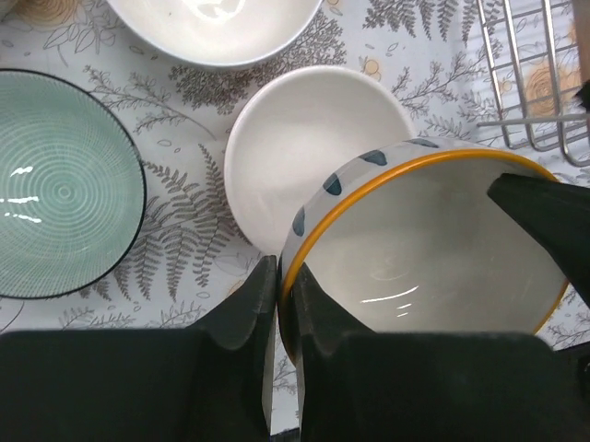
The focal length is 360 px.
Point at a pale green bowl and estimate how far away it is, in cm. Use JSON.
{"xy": [72, 179], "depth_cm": 23.0}
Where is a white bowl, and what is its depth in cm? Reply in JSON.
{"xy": [320, 115], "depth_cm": 24.8}
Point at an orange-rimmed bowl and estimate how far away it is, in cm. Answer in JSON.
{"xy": [402, 237], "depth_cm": 16.6}
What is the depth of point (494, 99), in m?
0.28
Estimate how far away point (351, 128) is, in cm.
25.0
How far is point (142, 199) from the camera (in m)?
0.19
